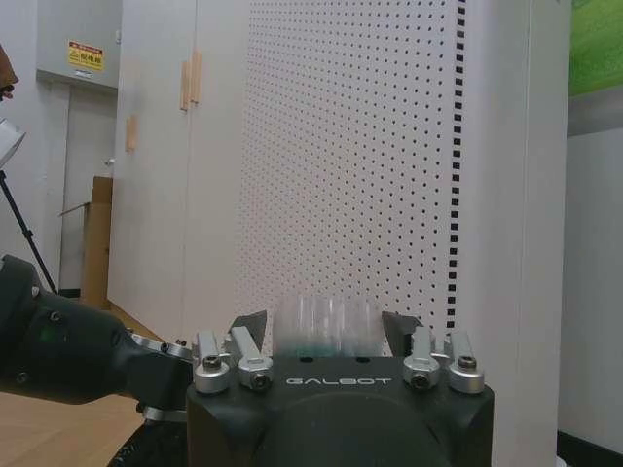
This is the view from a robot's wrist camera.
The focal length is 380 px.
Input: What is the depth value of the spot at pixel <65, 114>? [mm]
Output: approx. 2300 mm
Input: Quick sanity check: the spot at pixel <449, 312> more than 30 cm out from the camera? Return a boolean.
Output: true
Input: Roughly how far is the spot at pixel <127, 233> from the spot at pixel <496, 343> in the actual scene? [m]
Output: approx. 1.697 m
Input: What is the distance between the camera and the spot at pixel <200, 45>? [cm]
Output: approx. 113.5 cm
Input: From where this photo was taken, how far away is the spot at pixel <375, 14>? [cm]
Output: approx. 52.4 cm
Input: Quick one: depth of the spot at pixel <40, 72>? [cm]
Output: approx. 217.0 cm
